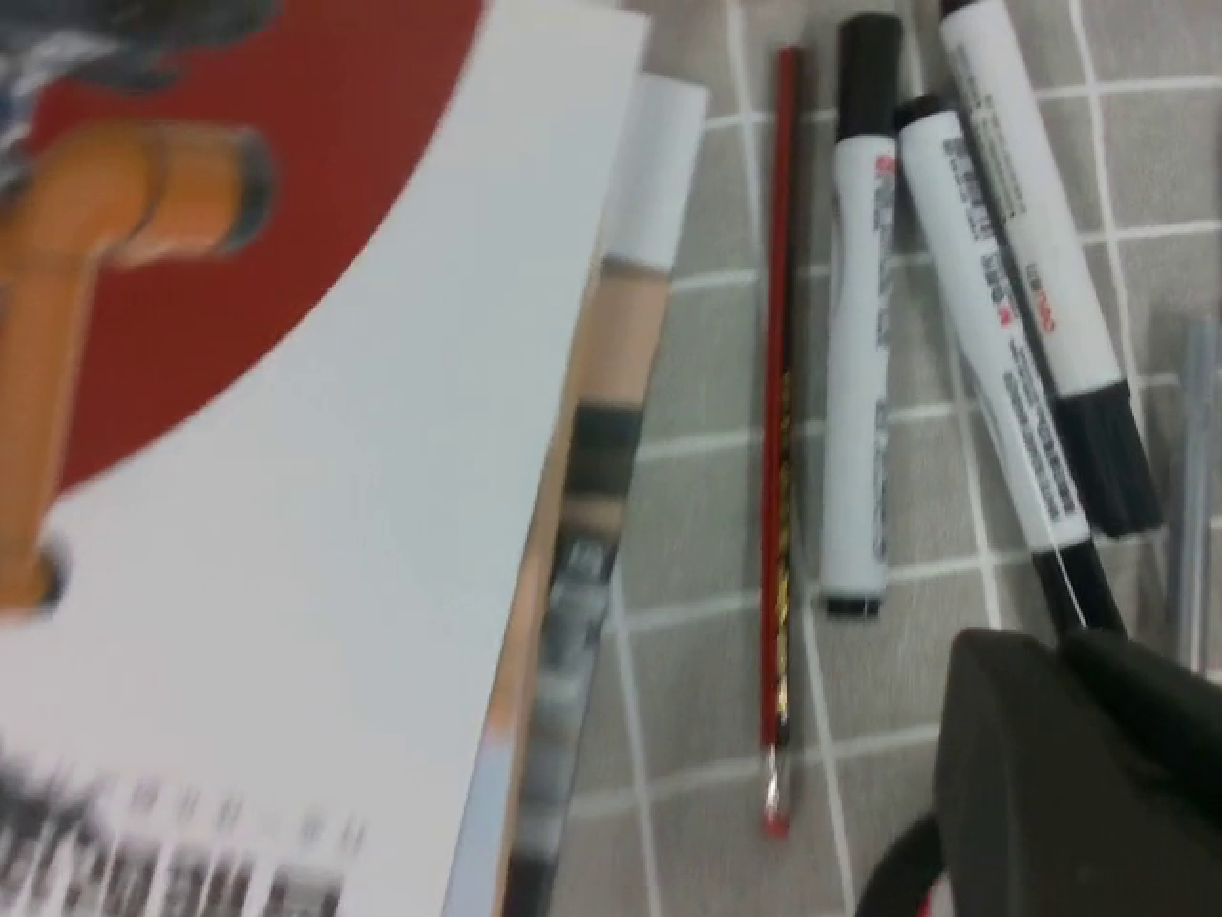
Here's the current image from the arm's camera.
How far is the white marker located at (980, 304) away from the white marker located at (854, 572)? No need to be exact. About 0.07m
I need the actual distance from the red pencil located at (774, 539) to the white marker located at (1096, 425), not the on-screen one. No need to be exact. About 0.08m
